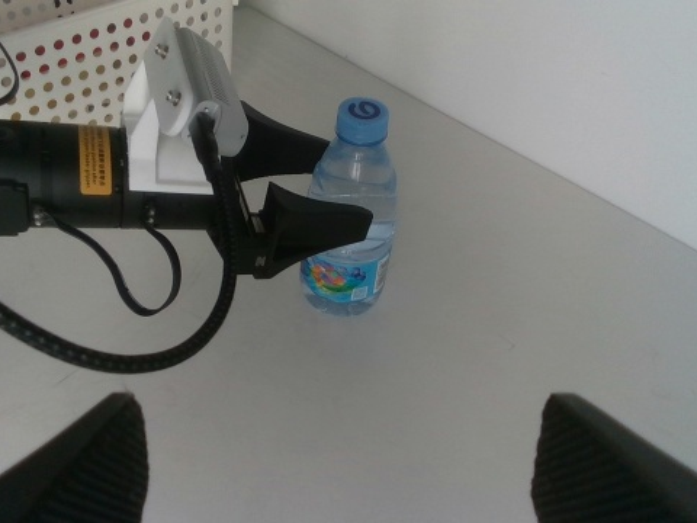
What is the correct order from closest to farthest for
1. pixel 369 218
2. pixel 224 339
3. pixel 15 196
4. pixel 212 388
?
1. pixel 15 196
2. pixel 369 218
3. pixel 212 388
4. pixel 224 339

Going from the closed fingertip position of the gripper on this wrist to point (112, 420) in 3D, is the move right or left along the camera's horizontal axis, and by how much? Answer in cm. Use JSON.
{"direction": "left", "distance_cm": 3.5}

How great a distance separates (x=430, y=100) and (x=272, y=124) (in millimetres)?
345

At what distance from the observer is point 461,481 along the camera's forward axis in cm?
42.1

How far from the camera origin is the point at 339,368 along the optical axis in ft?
1.550

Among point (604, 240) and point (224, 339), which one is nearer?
point (224, 339)

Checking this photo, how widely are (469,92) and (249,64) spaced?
25.9 cm

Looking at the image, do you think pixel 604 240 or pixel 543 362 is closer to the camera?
pixel 543 362

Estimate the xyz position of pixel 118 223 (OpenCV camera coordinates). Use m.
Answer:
(-0.121, -0.020, 0.339)

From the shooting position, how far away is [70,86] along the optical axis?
0.525 metres

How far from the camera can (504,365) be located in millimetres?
488

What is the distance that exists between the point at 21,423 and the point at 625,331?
44.0 cm

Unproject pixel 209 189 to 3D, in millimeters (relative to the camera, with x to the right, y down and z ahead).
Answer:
(-72, -37, 338)

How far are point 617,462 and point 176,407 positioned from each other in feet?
1.254

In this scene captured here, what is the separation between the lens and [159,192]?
1.101 ft

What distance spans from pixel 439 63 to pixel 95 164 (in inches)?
17.95

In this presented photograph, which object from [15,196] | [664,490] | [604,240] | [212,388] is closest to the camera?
[664,490]

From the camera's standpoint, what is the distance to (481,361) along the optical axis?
490 millimetres

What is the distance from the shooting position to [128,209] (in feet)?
1.091

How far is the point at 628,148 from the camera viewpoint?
0.593 meters

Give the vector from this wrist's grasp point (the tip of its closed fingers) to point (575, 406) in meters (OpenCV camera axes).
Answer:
(0.037, -0.008, -0.008)

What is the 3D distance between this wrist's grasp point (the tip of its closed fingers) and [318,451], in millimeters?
320

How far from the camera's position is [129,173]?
32.0cm

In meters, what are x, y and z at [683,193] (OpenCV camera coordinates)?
(0.284, -0.058, 0.580)

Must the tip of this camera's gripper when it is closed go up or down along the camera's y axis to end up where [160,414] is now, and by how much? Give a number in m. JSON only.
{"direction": "down", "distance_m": 0.071}

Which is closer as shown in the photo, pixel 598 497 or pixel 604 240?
pixel 598 497

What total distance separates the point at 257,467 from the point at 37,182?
0.218 m
